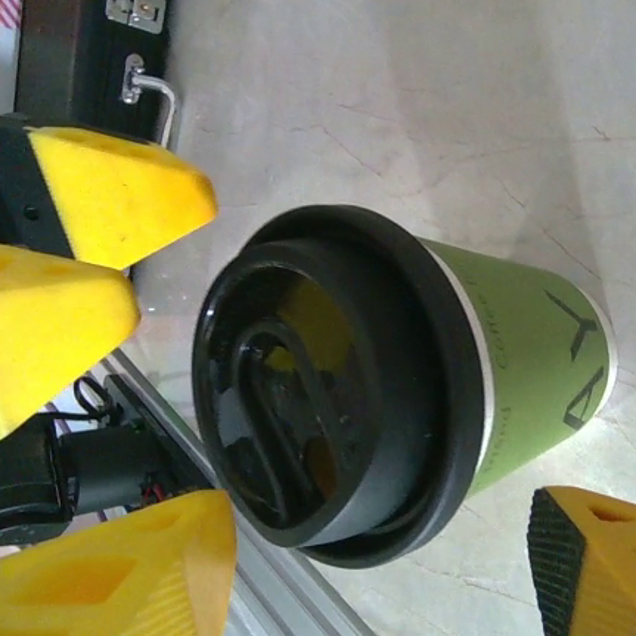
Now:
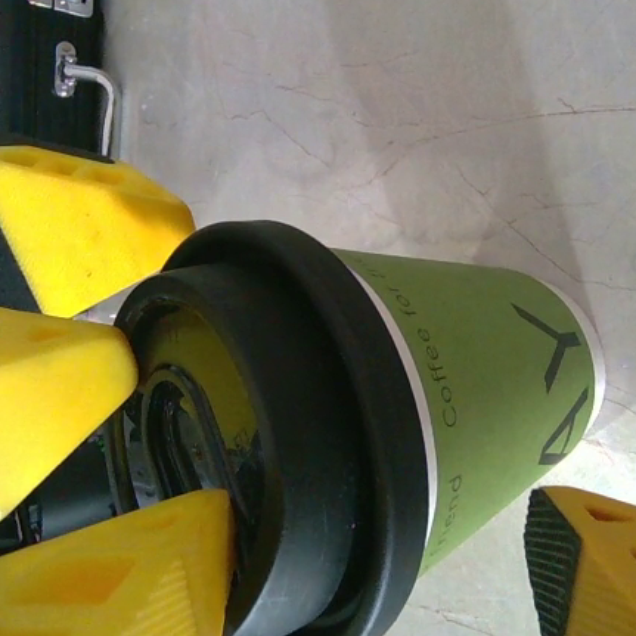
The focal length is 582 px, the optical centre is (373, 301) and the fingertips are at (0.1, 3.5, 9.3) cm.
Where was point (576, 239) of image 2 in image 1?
[602, 245]
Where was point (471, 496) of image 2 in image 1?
[515, 431]
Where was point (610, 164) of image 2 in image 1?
[634, 183]
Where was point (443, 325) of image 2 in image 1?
[495, 294]
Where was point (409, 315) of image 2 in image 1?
[472, 284]
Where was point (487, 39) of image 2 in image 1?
[533, 74]
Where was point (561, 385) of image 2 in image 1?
[583, 358]
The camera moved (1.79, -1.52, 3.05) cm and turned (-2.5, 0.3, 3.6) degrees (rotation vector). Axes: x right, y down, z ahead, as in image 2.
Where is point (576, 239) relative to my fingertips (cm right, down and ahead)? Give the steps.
Match in image 1: (602, 245)
Lens distortion: small
Without the rotation = (602, 245) rotated by (2.5, -0.3, -3.6) degrees = (595, 205)
Disparity in y = 205 − 239 = -34 px
Pixels from centre = 205 − 301 = -96 px
Depth = (focal length × move down − pixels from centre × move ahead) ÷ disparity = (582 × (-1.52) − (-96) × 3.05) ÷ (-34) = (-884.64 − (-292.8)) ÷ (-34) = -591.84 ÷ (-34) = 17.4 cm
Right of the camera = (x − centre x) × depth ÷ focal length = (576 − 373) × 17.4 ÷ 582 = 6.1 cm
Down from the camera = (y − centre y) × depth ÷ focal length = (239 − 301) × 17.4 ÷ 582 = -1.9 cm
From the fingertips = (right, down, depth) − fingertips = (6.1, -1.9, 17.4) − (0.1, 3.5, 9.3) = (6.0, -5.4, 8.1) cm
Between the fingers? no
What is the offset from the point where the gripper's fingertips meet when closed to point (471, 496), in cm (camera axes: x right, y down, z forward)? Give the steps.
Match in image 1: (515, 431)
Lens distortion: small
Without the rotation = (515, 431) rotated by (2.5, -0.3, -3.6) degrees = (518, 395)
Disparity in y = 395 − 496 = -101 px
Pixels from centre = 395 − 301 = 94 px
Depth = (focal length × move down − pixels from centre × move ahead) ÷ disparity = (582 × (-1.52) − 94 × 3.05) ÷ (-101) = (-884.64 − 286.7) ÷ (-101) = -1171.34 ÷ (-101) = 11.6 cm
Right of the camera = (x − centre x) × depth ÷ focal length = (471 − 373) × 11.6 ÷ 582 = 2.0 cm
Down from the camera = (y − centre y) × depth ÷ focal length = (496 − 301) × 11.6 ÷ 582 = 3.9 cm
From the fingertips = (right, down, depth) − fingertips = (2.0, 3.9, 11.6) − (0.1, 3.5, 9.3) = (1.9, 0.4, 2.3) cm
Between the fingers? no
